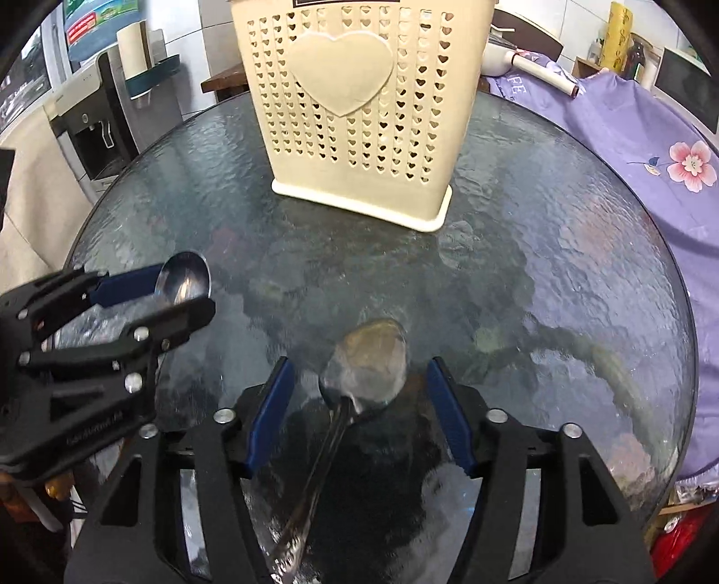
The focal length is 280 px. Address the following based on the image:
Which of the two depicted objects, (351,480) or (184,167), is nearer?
(351,480)

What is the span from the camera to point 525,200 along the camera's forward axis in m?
0.208

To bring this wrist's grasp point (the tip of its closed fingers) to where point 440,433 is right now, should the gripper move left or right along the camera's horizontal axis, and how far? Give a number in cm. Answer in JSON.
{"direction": "right", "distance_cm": 3.7}

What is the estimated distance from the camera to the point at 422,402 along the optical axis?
121mm

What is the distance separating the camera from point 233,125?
301mm

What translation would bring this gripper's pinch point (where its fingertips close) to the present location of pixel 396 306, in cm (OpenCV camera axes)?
(1.9, -2.8, 2.1)

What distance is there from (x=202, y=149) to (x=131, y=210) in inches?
4.49

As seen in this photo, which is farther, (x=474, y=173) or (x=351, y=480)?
(x=474, y=173)

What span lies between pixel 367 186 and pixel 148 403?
165mm

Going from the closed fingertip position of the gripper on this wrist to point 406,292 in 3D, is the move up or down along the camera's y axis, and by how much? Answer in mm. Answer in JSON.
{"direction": "up", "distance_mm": 35}

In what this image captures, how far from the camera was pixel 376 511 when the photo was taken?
3.65 inches

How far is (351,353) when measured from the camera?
12.3 cm

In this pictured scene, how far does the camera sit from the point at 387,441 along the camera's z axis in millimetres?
112

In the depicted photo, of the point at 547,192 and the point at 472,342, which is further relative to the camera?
the point at 547,192

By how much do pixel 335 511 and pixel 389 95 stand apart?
0.196m

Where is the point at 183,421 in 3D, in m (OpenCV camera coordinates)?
(-0.092, 0.068, 0.112)

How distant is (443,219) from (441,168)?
46 mm

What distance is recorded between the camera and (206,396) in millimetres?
120

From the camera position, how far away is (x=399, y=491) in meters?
0.098

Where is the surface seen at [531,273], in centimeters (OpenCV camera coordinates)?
(11.8, -1.2, 16.3)

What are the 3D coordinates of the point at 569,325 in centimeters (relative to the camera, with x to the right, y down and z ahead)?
(13.7, 2.3, 14.1)

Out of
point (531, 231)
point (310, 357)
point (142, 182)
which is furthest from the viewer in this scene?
point (142, 182)

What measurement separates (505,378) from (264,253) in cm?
16.2

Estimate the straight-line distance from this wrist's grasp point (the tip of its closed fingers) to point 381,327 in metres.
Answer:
0.022

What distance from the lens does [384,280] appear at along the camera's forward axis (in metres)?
0.159

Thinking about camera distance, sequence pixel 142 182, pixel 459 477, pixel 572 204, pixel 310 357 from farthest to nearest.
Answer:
pixel 142 182
pixel 572 204
pixel 310 357
pixel 459 477

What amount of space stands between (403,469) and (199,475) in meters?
0.088
